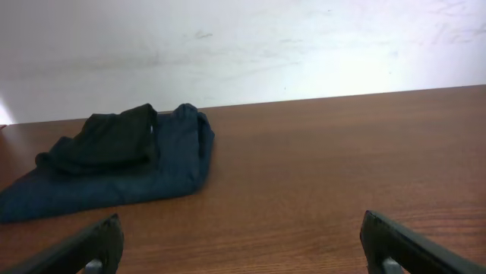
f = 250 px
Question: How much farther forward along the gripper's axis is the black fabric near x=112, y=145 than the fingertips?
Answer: Close to 26 centimeters.

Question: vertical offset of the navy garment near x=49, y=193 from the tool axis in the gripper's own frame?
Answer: The gripper should go 14 centimeters down.

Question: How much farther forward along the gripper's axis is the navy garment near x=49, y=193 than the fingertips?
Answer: Close to 18 centimeters.

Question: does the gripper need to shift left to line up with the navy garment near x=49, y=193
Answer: yes

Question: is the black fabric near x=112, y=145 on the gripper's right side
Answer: no

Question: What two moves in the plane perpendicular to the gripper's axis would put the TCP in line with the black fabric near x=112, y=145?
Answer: It's 20 centimeters left and 10 centimeters down in the gripper's frame.

